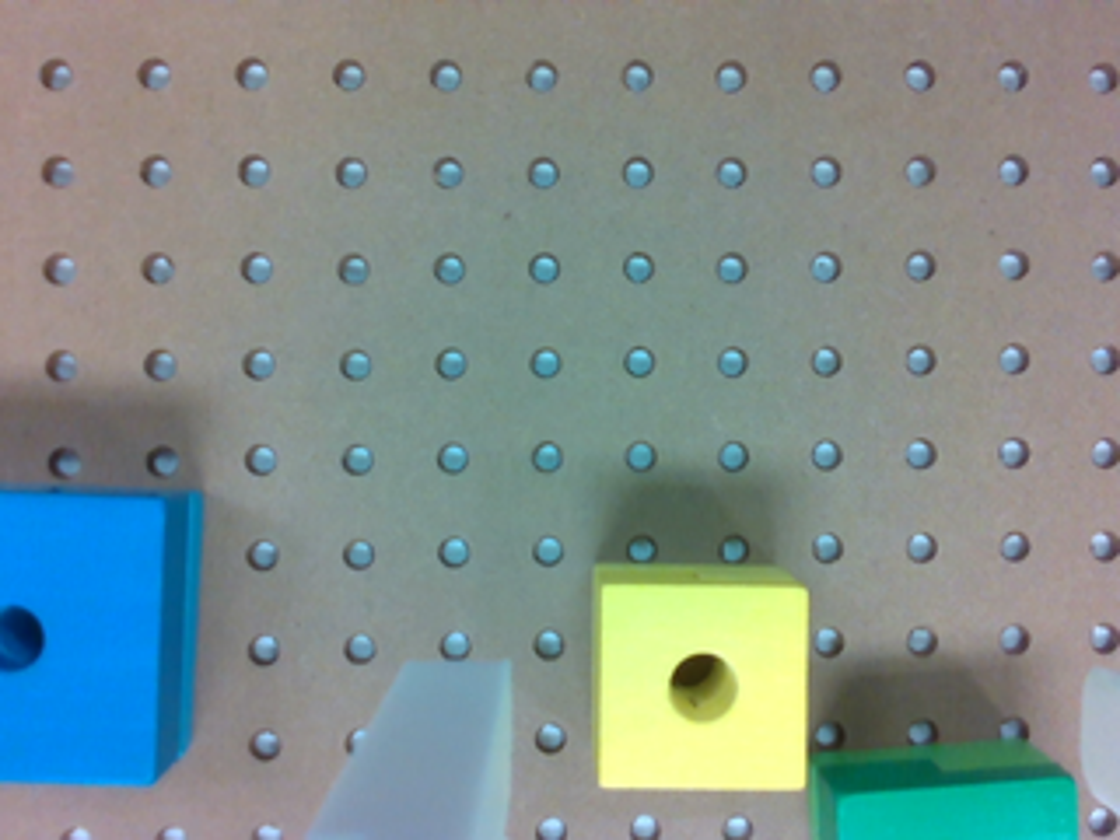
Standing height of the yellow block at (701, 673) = 0.031 m
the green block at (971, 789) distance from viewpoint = 0.256 m
